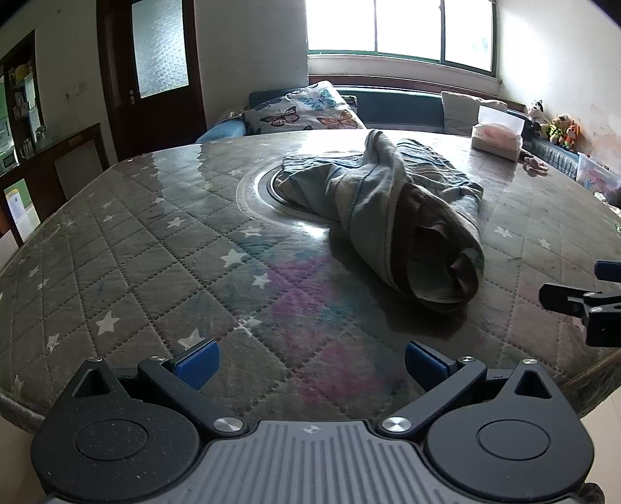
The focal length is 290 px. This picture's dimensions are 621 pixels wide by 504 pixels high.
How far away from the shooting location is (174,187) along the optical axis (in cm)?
40.9

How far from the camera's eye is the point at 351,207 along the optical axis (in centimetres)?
24.7

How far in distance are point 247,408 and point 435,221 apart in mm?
193

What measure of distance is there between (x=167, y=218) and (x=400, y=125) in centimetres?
194.1

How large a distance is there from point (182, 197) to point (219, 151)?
238 millimetres

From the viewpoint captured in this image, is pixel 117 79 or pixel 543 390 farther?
pixel 117 79

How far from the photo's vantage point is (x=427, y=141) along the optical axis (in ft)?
1.93

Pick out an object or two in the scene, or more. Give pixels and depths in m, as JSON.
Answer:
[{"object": "crumpled striped garment", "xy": [392, 205], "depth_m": 0.212}, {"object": "round table", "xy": [136, 263], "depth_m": 0.257}]

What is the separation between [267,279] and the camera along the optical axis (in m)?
0.23

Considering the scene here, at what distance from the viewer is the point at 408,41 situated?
204.4 cm

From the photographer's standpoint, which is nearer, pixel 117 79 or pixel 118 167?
pixel 118 167

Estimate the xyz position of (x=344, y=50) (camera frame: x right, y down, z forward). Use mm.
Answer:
(296, -2096, 2112)

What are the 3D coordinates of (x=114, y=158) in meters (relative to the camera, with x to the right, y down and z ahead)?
(-1.732, -0.995, 1.920)

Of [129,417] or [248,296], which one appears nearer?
[129,417]

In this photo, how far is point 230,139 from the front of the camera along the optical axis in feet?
2.12

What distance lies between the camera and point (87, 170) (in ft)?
6.18

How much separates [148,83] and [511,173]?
8.922 ft

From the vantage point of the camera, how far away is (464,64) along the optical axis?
6.964 ft
